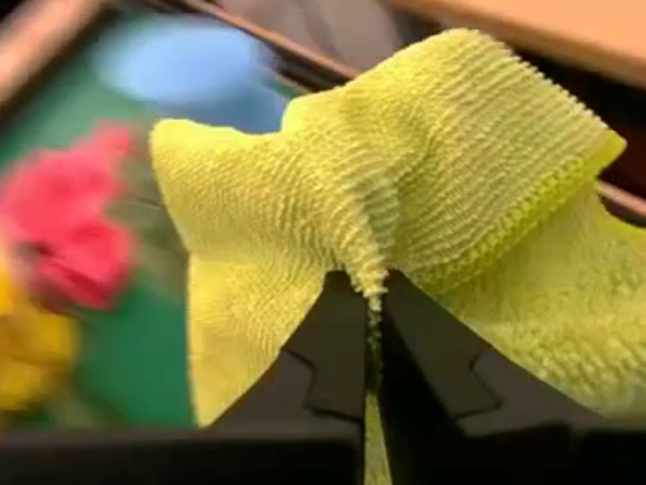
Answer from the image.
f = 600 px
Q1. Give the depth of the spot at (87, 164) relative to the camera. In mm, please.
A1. about 521 mm

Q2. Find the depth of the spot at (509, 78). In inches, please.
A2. about 5.0 in

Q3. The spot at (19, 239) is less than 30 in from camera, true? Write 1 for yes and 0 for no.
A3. 1

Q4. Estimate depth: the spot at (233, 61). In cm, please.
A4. about 23.5 cm

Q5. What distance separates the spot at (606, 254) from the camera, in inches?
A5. about 5.4 in

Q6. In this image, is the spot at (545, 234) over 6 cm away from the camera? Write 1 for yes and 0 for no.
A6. 1

